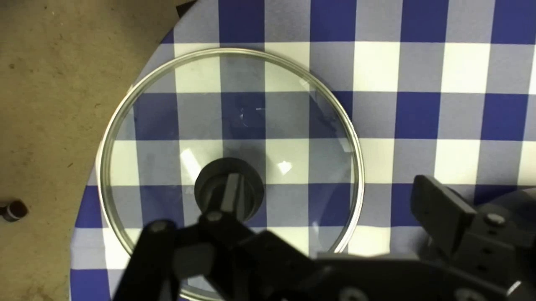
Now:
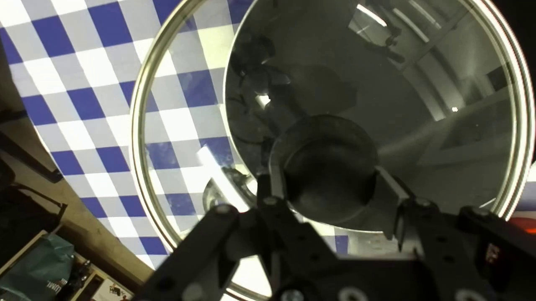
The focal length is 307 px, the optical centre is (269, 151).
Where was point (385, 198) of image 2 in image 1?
on the gripper
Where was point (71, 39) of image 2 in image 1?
[185, 215]
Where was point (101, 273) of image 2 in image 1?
out of view
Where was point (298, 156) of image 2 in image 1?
moved
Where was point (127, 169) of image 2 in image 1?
out of view
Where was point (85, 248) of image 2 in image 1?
out of view
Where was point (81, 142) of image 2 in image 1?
out of view
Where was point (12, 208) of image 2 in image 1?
out of view
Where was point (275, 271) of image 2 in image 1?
on the gripper
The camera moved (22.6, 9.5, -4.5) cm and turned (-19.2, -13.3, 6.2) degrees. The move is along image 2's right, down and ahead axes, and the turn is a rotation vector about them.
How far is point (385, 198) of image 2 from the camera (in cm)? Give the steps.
In image 1: it moves with the camera, so can't triangulate
Depth ≈ 14.5 cm
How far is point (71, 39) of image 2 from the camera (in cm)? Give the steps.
In image 1: (185, 215)
Lens distortion: small
With the camera's turn undone = (185, 215) rotated by (19.2, 13.3, -6.2) degrees = (261, 115)
Disparity in x = 261 - 71 = 190 px
Pixels from centre = 261 - 269 = -8 px
Depth = (focal length · move right - pixels from centre · move ahead) / disparity = (307 · 22.6 - (-8) · (-4.5)) / 190 = (6938.2 - 36) / 190 = 6902.2 / 190 = 36.3 cm
